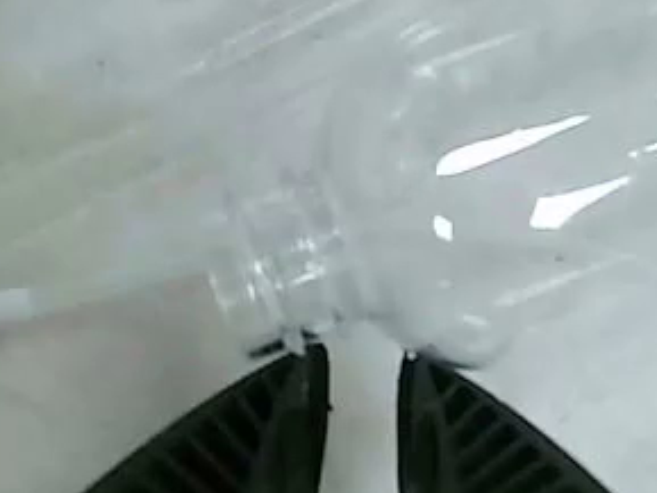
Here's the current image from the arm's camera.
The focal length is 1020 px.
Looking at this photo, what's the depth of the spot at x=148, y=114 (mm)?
149

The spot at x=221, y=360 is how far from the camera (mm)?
145

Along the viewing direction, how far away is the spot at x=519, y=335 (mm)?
143

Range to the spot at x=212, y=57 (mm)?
150

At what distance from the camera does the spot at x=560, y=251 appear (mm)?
144

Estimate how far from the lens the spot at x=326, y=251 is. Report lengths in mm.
145

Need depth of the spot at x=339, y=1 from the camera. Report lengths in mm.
150

